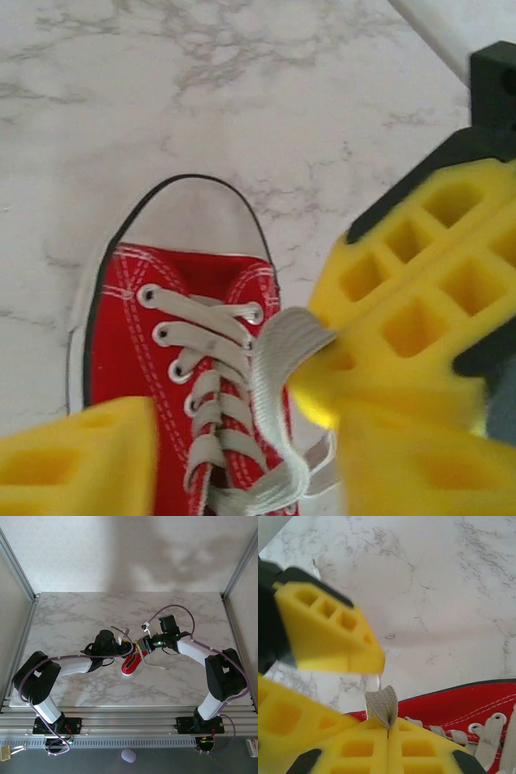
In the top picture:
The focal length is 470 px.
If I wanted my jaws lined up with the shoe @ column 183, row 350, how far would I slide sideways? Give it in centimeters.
2.3 centimeters left.
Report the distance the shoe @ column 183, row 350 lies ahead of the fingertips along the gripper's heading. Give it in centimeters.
About 6.7 centimeters.
